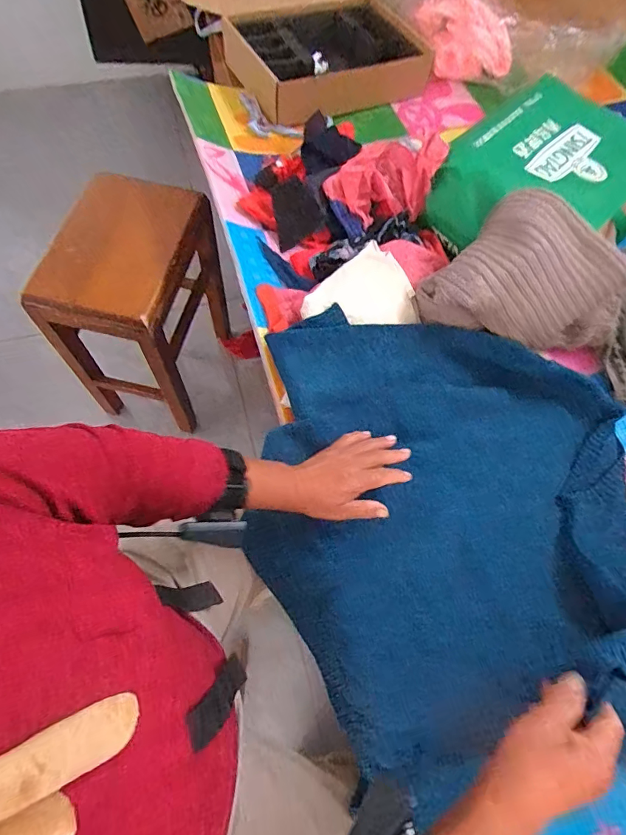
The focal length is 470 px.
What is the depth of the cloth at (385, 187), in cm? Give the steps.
Edge pixels: (322, 186), (440, 167)
Physical size ≈ 19.9 cm
Size in the image = √((440 - 322)² + (186 - 167)²) = 120 px
Depth = focal length × physical size / size in the image = 470 × 19.9 / 120 = 77.9 cm
